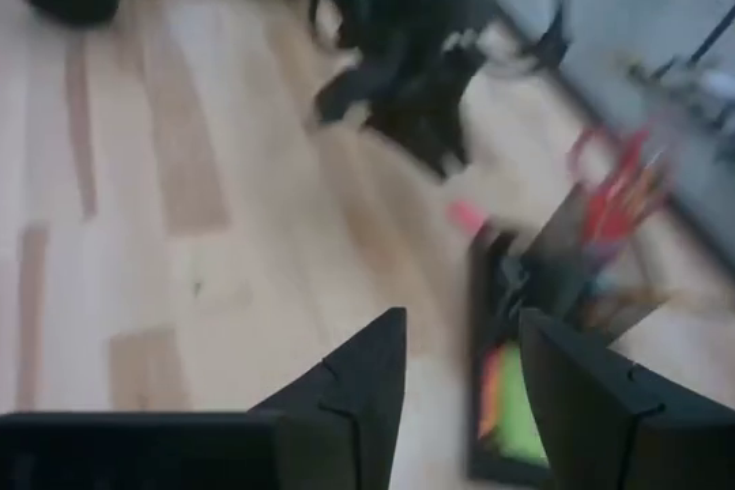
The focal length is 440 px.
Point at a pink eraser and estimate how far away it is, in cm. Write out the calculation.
Position in the image: (467, 217)
Edge pixels: (452, 204), (481, 228)
Span in the image = sqrt((481 - 452)^2 + (228 - 204)^2) = 38 px
Actual span: about 3.8 cm
Depth = focal length * actual span / span in the image = 440 * 3.8 / 38 = 44.0 cm
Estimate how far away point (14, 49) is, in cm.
41.5
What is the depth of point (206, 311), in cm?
31.6
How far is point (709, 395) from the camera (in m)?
0.404
